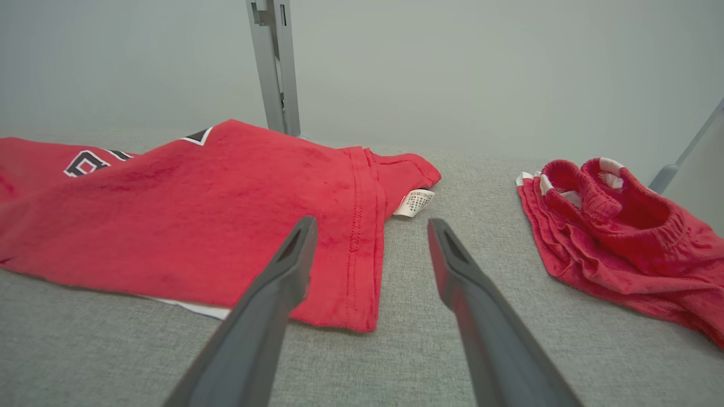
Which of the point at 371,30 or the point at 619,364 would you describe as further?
the point at 371,30

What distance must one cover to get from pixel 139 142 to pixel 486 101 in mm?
624

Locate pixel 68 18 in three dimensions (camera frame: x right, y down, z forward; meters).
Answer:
(-0.605, -0.383, 0.529)

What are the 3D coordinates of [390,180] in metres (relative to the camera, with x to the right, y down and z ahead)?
(0.026, -0.022, 0.258)

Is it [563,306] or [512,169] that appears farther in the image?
[512,169]

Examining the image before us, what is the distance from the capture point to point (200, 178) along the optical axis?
0.677 feet

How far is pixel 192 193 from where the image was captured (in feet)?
0.659

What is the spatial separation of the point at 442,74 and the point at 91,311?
2.060ft

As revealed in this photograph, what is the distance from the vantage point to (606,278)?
0.171 meters

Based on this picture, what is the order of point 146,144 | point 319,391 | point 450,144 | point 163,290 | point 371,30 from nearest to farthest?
1. point 319,391
2. point 163,290
3. point 146,144
4. point 371,30
5. point 450,144

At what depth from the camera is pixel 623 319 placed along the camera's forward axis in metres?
0.177

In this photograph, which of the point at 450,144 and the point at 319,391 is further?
the point at 450,144

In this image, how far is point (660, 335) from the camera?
0.170 m

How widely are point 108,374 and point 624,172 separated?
0.369 metres

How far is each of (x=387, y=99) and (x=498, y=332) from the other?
1.993 feet

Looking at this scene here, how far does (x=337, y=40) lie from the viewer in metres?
0.550

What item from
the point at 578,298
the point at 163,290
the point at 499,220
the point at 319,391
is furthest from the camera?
the point at 499,220

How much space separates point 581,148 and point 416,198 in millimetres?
654

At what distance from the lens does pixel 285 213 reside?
0.199m

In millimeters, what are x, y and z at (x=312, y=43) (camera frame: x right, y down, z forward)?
(-100, -322, 555)

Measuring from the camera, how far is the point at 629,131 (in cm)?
62.9

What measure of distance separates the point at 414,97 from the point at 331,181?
0.457 metres

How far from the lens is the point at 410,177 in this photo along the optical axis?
0.862 ft
